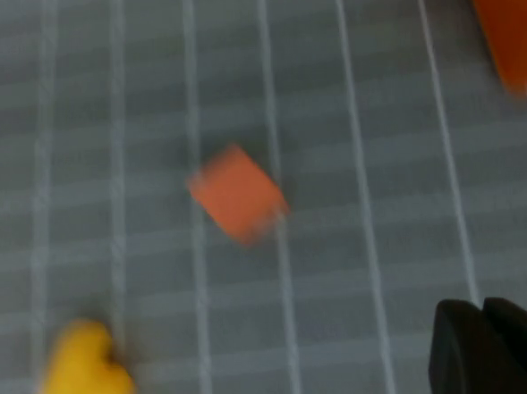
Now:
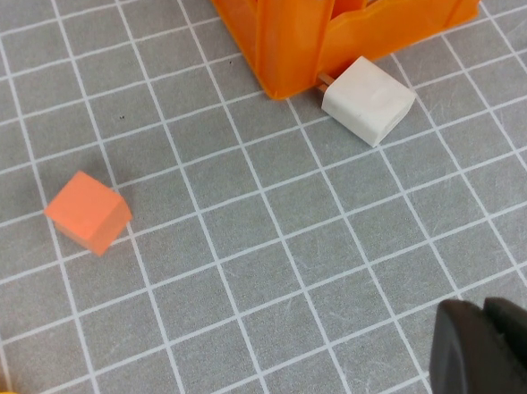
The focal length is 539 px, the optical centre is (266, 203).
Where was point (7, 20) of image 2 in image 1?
out of view
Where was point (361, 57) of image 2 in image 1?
out of view
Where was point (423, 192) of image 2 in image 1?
out of view
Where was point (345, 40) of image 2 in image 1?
out of view
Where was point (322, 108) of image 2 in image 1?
out of view
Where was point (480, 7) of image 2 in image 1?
out of view
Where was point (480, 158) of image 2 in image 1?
out of view
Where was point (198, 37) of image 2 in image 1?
out of view
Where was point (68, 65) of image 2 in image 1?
out of view
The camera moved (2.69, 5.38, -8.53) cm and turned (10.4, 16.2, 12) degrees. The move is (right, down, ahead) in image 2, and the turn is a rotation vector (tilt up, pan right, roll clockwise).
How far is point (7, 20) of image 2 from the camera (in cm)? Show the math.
Same point in image 1: out of view, so can't triangulate
Estimated depth ≈ 45.1 cm
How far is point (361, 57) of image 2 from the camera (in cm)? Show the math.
Same point in image 1: out of view, so can't triangulate
Estimated depth ≈ 42.0 cm
